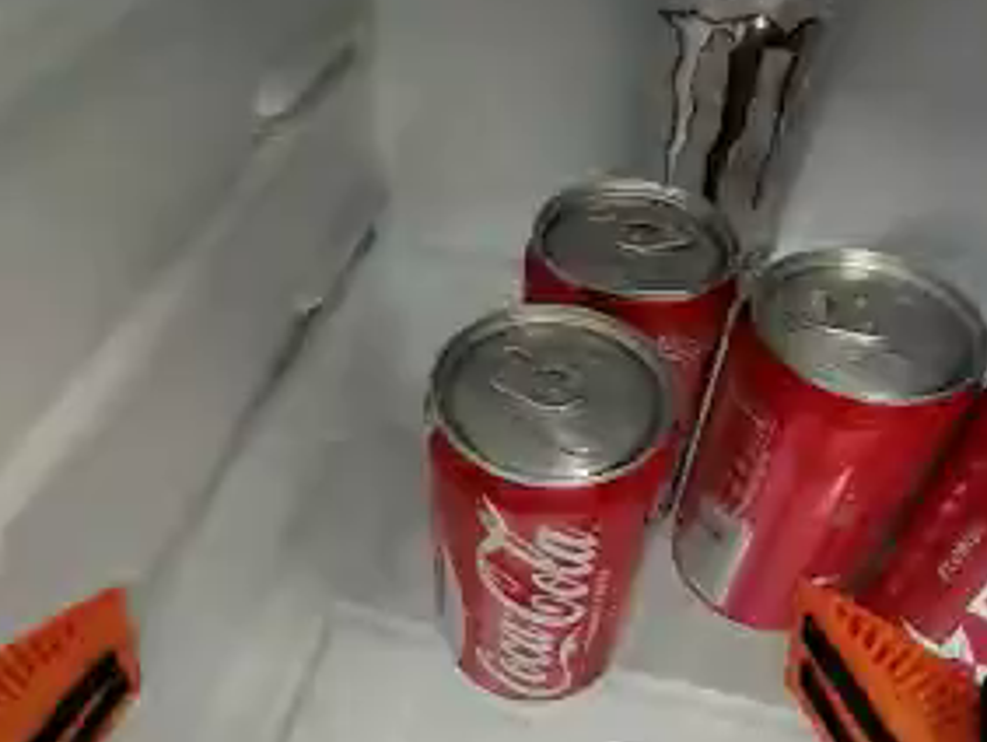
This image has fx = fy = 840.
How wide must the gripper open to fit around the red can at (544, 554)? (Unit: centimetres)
4.9
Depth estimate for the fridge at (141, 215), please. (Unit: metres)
0.226
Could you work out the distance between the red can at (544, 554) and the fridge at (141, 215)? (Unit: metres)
0.142
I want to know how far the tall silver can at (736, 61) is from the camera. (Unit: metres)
0.255
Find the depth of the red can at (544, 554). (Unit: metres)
0.182
